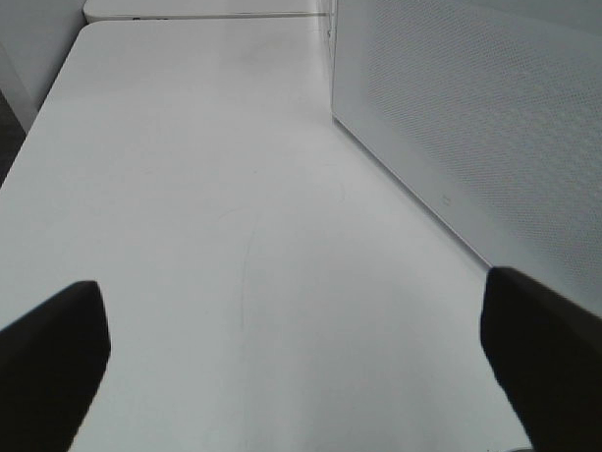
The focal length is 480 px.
From the lens, the point at <533, 165> is about 32 cm away.
Weighing the point at <59, 96> against the point at <252, 304> for camera distance, the nearer is the point at <252, 304>.
Checking the point at <305, 441> against the point at <543, 437>, the one with less depth is the point at <543, 437>.
